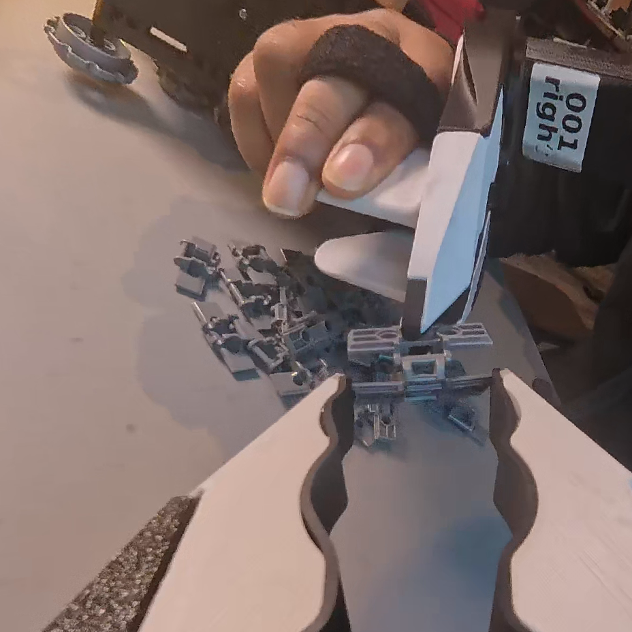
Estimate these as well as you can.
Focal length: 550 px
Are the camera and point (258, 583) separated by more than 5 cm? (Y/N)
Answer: Y
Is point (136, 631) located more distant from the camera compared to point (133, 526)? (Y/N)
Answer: N
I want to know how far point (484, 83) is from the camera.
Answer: 17.8 cm
